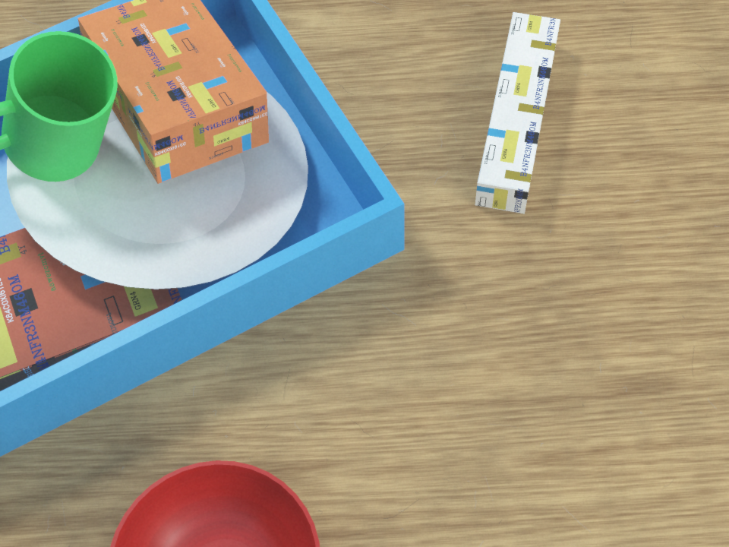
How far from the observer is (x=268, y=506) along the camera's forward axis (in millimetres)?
873

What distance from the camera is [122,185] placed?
3.251 feet

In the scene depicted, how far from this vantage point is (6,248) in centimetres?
97.4

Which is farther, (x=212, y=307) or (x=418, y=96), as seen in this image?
(x=418, y=96)

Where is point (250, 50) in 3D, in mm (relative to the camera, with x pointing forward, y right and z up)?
(1088, -103, 202)

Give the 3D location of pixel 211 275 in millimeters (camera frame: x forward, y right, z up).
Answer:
(937, -119, -1)

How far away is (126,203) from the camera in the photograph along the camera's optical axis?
3.220ft

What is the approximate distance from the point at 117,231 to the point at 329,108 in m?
0.197

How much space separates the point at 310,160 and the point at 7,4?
340 millimetres

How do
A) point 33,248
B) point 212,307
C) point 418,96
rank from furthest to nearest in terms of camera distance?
point 418,96 → point 33,248 → point 212,307

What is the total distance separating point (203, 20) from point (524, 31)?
0.278m

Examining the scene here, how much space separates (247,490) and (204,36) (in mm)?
372

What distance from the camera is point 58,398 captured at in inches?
35.21

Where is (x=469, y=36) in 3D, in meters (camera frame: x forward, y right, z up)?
(1.092, 0.096, 0.215)

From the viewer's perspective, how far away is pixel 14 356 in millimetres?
930

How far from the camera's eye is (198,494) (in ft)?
2.878

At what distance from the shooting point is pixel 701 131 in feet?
3.405

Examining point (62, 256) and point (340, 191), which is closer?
point (62, 256)

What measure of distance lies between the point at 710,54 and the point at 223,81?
0.441m

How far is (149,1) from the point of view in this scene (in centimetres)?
100.9

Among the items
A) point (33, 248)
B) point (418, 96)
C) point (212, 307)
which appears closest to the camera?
point (212, 307)

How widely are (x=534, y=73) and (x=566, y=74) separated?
56mm
